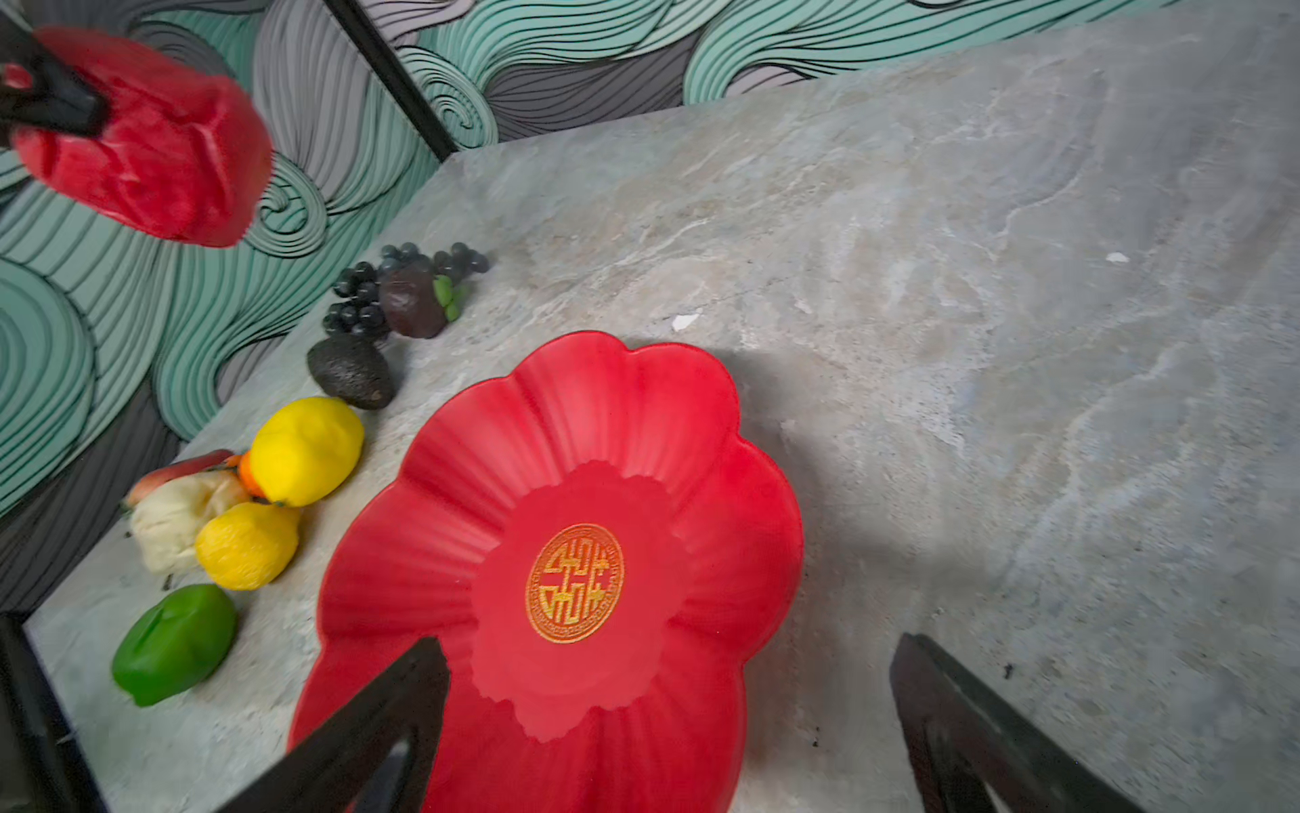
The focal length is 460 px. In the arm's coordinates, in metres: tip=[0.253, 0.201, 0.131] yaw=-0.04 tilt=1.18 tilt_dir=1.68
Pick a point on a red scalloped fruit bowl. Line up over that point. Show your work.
Red scalloped fruit bowl: pixel (579, 534)
Going straight down, the gripper lands at: (741, 710)
Error right in the image ≈ -0.096 m
Error up in the image ≈ 0.090 m
Image right, in the arm's axes = (cos(yaw), sin(yaw)) = (cos(-0.04), sin(-0.04)) = (0.999, -0.040)
Image up, in the arm's axes = (-sin(yaw), cos(yaw)) = (0.040, 0.999)
Move = error right × image right + error up × image up = -0.096 × (0.999, -0.040) + 0.090 × (0.040, 0.999) = (-0.092, 0.094) m
Goal = tip + move = (0.253, 0.201) + (-0.092, 0.094) = (0.161, 0.295) m
Distance to move = √((-0.092)² + 0.094²) = 0.132 m
Lined up to begin with (within 0.02 m)? 0.132 ≥ 0.02, so no
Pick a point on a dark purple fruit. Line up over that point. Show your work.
Dark purple fruit: pixel (413, 311)
Going straight down, the gripper lands at: (741, 710)
Error right in the image ≈ -0.273 m
Error up in the image ≈ 0.301 m
Image right, in the arm's axes = (cos(yaw), sin(yaw)) = (cos(-0.04), sin(-0.04)) = (0.999, -0.040)
Image up, in the arm's axes = (-sin(yaw), cos(yaw)) = (0.040, 0.999)
Move = error right × image right + error up × image up = -0.273 × (0.999, -0.040) + 0.301 × (0.040, 0.999) = (-0.261, 0.312) m
Goal = tip + move = (0.253, 0.201) + (-0.261, 0.312) = (-0.008, 0.513) m
Distance to move = √((-0.261)² + 0.312²) = 0.407 m
Lined up to begin with (within 0.02 m)? 0.407 ≥ 0.02, so no
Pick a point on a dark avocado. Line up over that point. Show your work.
Dark avocado: pixel (345, 362)
Going straight down, the gripper lands at: (741, 710)
Error right in the image ≈ -0.317 m
Error up in the image ≈ 0.250 m
Image right, in the arm's axes = (cos(yaw), sin(yaw)) = (cos(-0.04), sin(-0.04)) = (0.999, -0.040)
Image up, in the arm's axes = (-sin(yaw), cos(yaw)) = (0.040, 0.999)
Move = error right × image right + error up × image up = -0.317 × (0.999, -0.040) + 0.250 × (0.040, 0.999) = (-0.307, 0.262) m
Goal = tip + move = (0.253, 0.201) + (-0.307, 0.262) = (-0.054, 0.463) m
Distance to move = √((-0.307)² + 0.262²) = 0.404 m
Lined up to begin with (within 0.02 m)? 0.404 ≥ 0.02, so no
